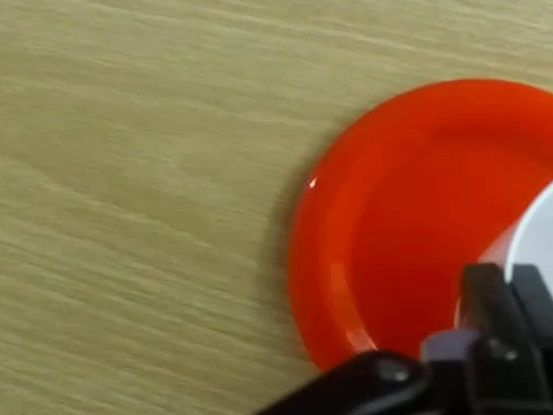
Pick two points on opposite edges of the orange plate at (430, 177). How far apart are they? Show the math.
Real size ≈ 12.2 cm
Edges: (300, 333), (530, 86)
Size in pixels = √((530 - 300)² + (333 - 86)²) = 338 px
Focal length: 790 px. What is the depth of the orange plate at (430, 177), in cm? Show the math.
Depth = focal length · real size / size in pixels = 790 · 12.2 / 338 = 28.5 cm
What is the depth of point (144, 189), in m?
0.302
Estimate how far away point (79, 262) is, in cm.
30.1
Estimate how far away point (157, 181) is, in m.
0.301
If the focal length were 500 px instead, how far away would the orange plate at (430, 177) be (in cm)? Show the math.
Depth = focal length · real size / size in pixels = 500 · 12.2 / 338 = 18.0 cm
